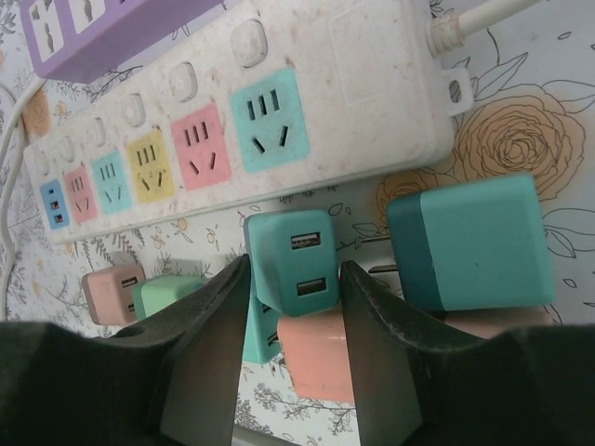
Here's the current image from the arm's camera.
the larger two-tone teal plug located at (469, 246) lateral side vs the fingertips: right
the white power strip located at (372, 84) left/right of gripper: right
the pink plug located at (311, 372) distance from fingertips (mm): 49
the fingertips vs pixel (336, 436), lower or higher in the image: higher
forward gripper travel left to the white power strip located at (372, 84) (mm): 28
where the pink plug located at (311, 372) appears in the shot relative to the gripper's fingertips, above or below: below
